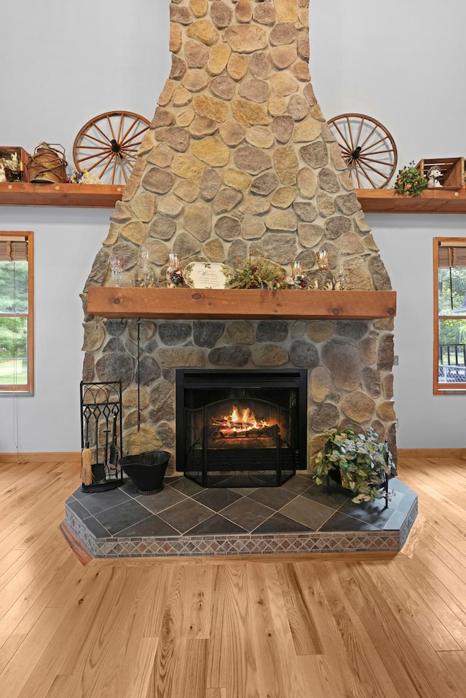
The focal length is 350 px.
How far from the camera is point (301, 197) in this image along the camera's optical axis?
8.34 ft

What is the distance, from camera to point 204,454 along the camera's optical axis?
2355 millimetres

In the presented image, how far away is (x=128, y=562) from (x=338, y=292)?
1.90 meters

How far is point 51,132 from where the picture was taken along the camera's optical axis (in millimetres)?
3137

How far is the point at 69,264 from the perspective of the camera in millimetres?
3205

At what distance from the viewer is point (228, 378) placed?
2.58 m

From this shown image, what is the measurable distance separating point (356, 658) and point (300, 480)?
125 centimetres

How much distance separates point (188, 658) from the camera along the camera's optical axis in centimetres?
126

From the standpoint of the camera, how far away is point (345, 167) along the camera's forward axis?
8.39 ft

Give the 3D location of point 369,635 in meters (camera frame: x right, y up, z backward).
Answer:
(0.53, -1.11, -1.36)

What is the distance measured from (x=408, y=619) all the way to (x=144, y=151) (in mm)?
2999

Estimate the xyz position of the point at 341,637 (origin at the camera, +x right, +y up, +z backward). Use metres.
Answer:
(0.41, -1.11, -1.35)

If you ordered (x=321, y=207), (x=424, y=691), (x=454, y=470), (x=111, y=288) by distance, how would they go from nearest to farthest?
(x=424, y=691), (x=111, y=288), (x=321, y=207), (x=454, y=470)

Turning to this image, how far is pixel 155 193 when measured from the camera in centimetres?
248

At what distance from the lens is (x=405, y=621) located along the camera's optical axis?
4.70 feet

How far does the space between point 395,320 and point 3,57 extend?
427 centimetres

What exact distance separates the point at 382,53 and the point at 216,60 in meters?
1.83

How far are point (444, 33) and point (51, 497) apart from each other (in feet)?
17.2

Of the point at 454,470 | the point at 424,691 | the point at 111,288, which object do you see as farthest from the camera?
the point at 454,470

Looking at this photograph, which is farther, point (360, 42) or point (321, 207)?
point (360, 42)

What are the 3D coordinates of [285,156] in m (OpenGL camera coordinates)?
(0.38, 1.38, -2.52)

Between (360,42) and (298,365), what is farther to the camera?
(360,42)
